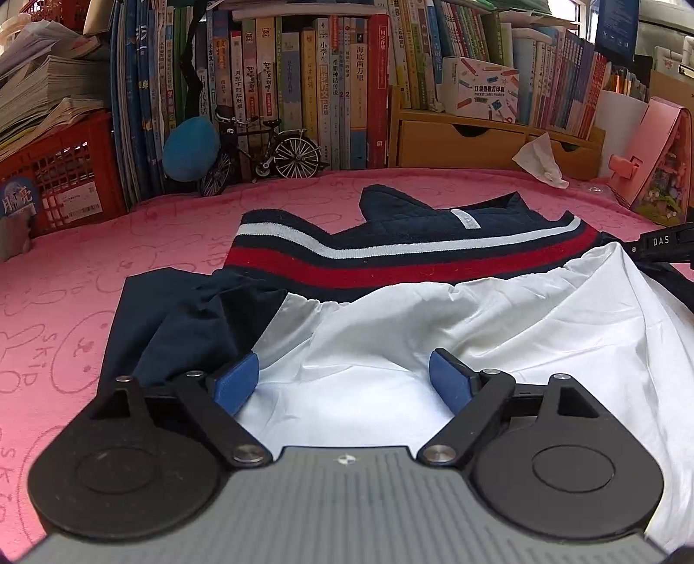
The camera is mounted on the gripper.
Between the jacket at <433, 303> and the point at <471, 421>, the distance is 3.7 inches.
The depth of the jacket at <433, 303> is 6.3 inches.
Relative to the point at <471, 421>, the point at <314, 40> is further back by 10.7 inches.
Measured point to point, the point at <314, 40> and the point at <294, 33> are 1.1 inches apart.
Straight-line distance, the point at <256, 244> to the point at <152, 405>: 4.4 inches.
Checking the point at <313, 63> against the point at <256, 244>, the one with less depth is the point at <256, 244>.
